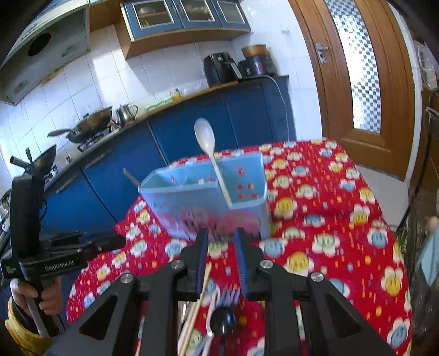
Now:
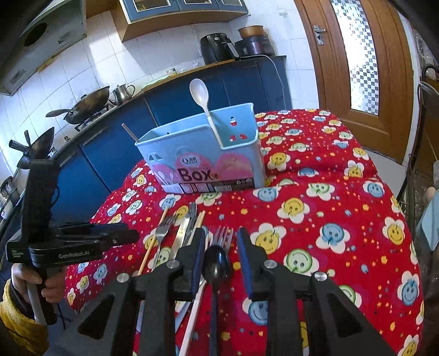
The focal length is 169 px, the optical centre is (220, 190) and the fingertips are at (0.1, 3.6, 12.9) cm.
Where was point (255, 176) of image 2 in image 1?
[262, 229]
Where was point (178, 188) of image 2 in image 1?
[184, 235]
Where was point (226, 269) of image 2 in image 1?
[233, 326]
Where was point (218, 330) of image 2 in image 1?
out of view
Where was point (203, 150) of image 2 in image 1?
[211, 208]
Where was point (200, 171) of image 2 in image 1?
[206, 223]
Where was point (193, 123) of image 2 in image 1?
[200, 173]
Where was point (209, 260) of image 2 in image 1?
[217, 318]
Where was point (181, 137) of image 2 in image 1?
[187, 193]
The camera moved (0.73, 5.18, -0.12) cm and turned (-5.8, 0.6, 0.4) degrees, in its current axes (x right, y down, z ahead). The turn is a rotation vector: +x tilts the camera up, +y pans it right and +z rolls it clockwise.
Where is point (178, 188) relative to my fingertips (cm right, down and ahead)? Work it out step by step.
In image 1: (184, 235)
Lens distortion: too large to triangulate
Depth by eye ≈ 28.2 cm
Right of the camera = (x − centre x) × depth ÷ focal length = (178 − 220) × 28.2 ÷ 169 = -7.0 cm
Down from the camera = (y − centre y) × depth ÷ focal length = (188 − 190) × 28.2 ÷ 169 = -0.3 cm
Offset = (right, down, depth) − fingertips = (-7.0, -0.3, 28.2) − (0.1, 3.6, 12.9) = (-7.1, -3.9, 15.3) cm
If I closed now, would that point be between the fingertips? no
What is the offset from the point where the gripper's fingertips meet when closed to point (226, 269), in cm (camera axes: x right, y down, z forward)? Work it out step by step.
In image 1: (233, 326)
Lens distortion: too large to triangulate
Depth by eye ≈ 14.2 cm
Right of the camera ≈ 0.6 cm
Down from the camera ≈ 7.3 cm
Offset = (right, down, depth) − fingertips = (0.6, 7.3, 14.2) − (0.1, 3.6, 12.9) = (0.5, 3.7, 1.3) cm
If I closed now, would that point be between the fingertips? no
